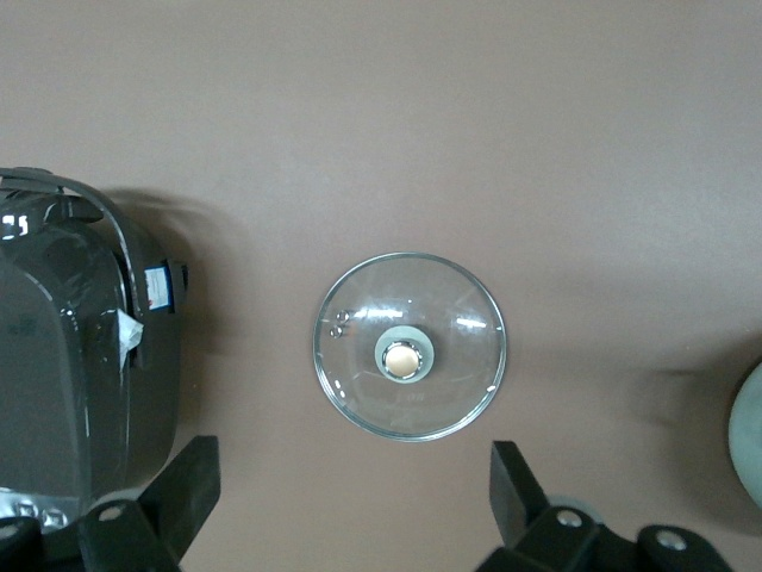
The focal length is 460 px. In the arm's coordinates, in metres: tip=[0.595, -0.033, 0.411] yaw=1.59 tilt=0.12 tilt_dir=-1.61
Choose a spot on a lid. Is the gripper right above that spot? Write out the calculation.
Lid: pixel (411, 340)
Spot straight below the gripper: (416, 314)
Gap right in the picture ≈ -0.004 m
Gap up in the picture ≈ -0.025 m
Picture right, in the arm's axes = (cos(yaw), sin(yaw)) = (cos(1.59), sin(1.59)) = (-0.019, 1.000)
Picture up, in the arm's axes = (-sin(yaw), cos(yaw)) = (-1.000, -0.019)
Move = gap right × picture right + gap up × picture up = -0.004 × (-0.019, 1.000) + (-0.025) × (-1.000, -0.019) = (0.025, -0.004) m
New position = tip + move = (0.595, -0.033) + (0.025, -0.004) = (0.620, -0.037) m
Length of the move = √(0.025² + (-0.004)²) = 0.025 m
Lined up (within 0.02 m)? 0.025 ≥ 0.02, so no
